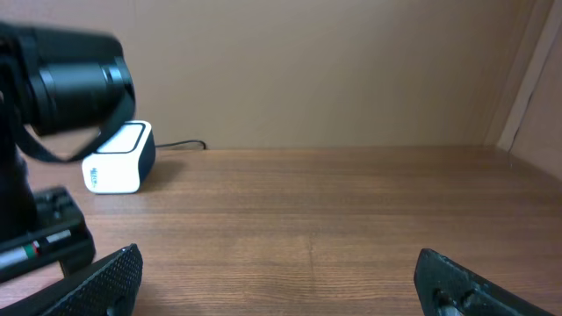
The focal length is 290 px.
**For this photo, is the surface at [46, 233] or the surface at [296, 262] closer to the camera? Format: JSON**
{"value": "surface at [46, 233]"}

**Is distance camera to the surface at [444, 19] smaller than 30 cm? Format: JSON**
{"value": false}

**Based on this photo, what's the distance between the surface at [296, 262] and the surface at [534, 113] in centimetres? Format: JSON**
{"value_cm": 58.9}

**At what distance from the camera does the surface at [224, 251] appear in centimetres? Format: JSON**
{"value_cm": 35.3}

